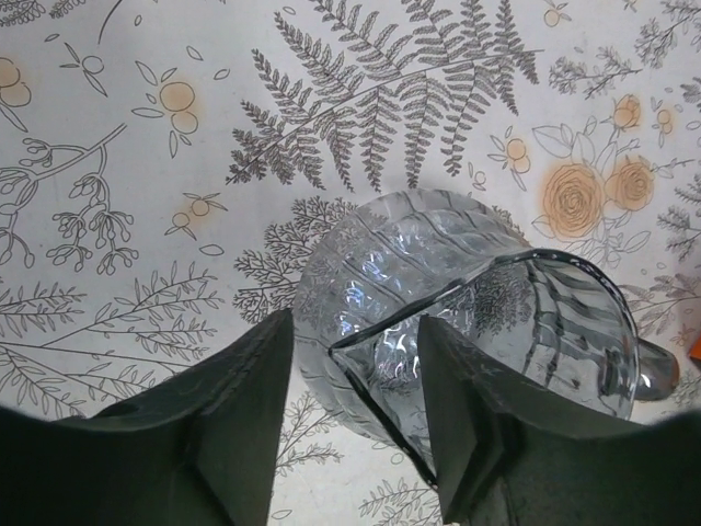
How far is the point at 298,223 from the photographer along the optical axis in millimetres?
203

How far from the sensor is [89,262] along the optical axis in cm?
18.2

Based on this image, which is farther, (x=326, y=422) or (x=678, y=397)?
(x=678, y=397)

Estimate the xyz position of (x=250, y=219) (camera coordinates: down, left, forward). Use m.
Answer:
(-0.018, 0.041, 0.197)

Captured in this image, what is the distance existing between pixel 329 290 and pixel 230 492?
0.129 m

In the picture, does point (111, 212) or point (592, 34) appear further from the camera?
point (592, 34)

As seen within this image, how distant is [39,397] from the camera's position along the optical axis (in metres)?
0.181

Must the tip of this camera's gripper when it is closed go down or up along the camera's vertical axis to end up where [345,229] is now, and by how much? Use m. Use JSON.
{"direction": "up", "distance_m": 0.035}

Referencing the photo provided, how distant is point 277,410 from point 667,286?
0.256 meters

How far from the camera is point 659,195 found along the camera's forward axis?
0.847 feet

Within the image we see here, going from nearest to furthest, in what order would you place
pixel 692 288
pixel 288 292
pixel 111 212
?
pixel 111 212, pixel 288 292, pixel 692 288

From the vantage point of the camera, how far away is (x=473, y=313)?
0.205m

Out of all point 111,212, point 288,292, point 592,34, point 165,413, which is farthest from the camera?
point 592,34

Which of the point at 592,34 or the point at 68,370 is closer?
the point at 68,370

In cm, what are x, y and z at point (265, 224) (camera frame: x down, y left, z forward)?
(-1.6, 3.5, 19.9)

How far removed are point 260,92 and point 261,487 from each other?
15.3 cm

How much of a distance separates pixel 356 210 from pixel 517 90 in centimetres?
10.1

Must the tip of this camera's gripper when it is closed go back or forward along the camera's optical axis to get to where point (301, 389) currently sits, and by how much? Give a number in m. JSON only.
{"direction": "forward", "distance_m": 0.061}

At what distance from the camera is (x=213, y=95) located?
188 mm

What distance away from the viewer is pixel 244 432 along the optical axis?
79mm

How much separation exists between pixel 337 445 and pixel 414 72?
173 millimetres

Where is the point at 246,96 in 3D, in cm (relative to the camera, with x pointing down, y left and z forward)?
(-6.7, 4.2, 19.2)

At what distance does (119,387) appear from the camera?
189mm

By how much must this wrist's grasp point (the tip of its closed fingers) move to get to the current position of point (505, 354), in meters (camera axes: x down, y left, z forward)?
(0.019, -0.064, 0.049)

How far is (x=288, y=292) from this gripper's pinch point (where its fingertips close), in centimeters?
6.3

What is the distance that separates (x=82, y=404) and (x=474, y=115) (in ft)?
0.687

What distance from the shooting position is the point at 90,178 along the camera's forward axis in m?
0.179
